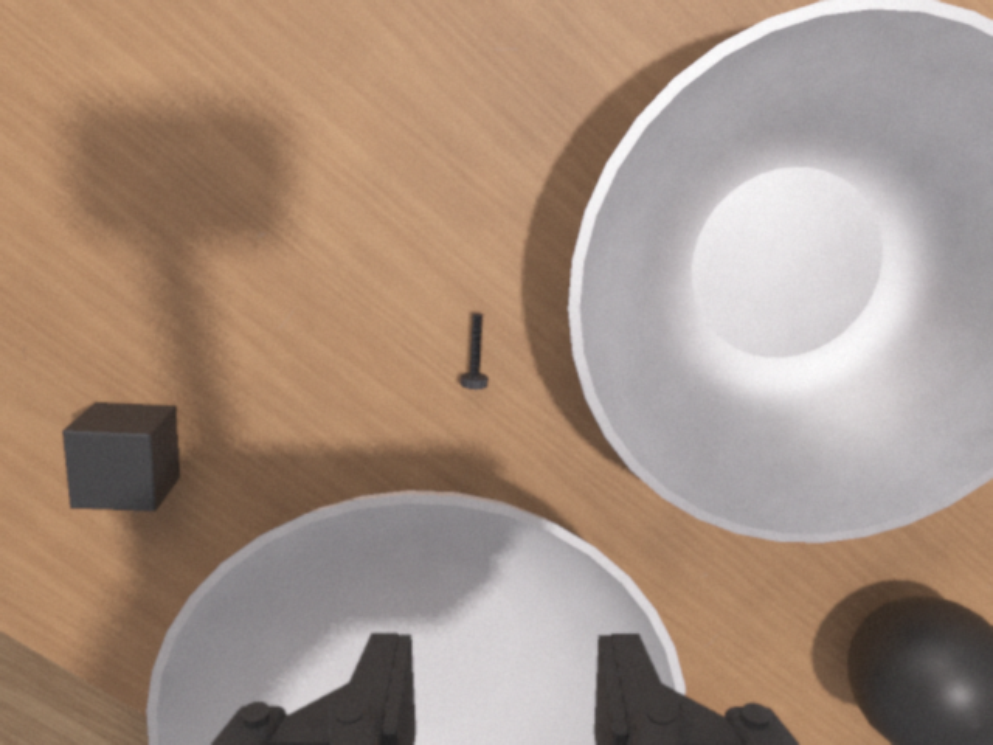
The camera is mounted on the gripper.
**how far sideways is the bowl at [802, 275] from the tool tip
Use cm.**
10 centimetres to the right

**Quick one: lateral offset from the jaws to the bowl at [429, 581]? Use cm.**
3 centimetres to the left

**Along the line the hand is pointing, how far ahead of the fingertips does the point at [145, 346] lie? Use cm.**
14 centimetres

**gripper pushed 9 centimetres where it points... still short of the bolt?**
yes

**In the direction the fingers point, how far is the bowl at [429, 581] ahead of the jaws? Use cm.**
14 centimetres

